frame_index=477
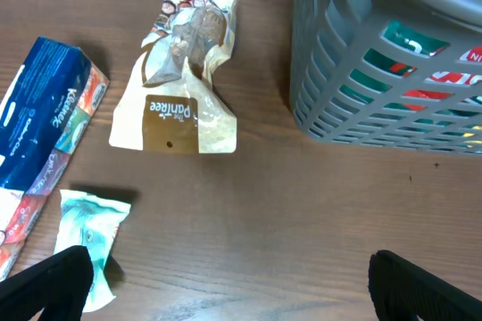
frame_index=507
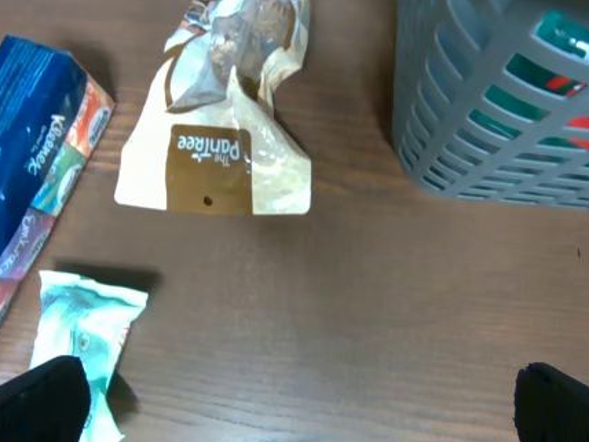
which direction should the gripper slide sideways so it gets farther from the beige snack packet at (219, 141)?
right

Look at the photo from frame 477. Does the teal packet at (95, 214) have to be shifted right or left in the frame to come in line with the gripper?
right

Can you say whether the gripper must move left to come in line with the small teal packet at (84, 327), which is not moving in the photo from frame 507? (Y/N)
Y

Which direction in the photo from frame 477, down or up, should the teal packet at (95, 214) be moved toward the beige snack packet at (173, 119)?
up

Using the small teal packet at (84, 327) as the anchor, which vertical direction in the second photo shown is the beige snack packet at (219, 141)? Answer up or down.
up

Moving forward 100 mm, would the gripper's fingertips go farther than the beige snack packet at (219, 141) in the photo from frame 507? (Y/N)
N

